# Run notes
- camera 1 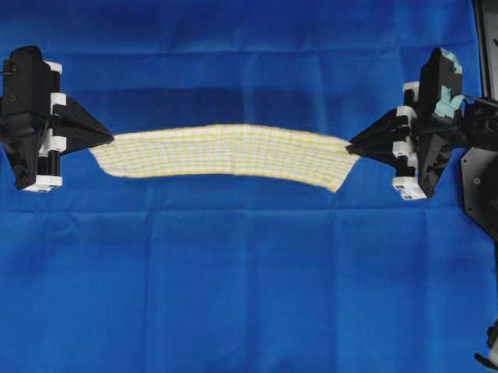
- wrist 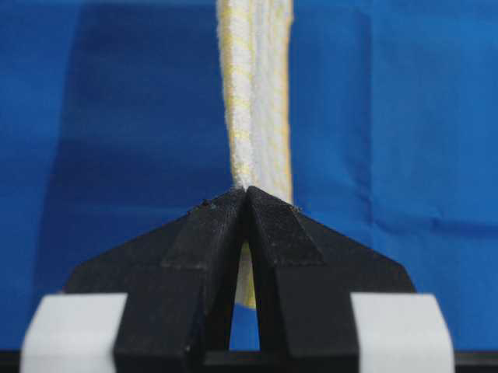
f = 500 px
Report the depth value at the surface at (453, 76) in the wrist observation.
333 millimetres
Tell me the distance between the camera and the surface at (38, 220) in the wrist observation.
306 millimetres
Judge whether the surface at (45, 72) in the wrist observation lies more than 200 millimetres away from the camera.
Yes
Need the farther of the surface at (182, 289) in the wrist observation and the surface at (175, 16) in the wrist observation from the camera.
The surface at (175, 16) in the wrist observation
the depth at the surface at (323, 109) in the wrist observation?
326 millimetres
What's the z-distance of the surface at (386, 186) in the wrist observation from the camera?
312 millimetres
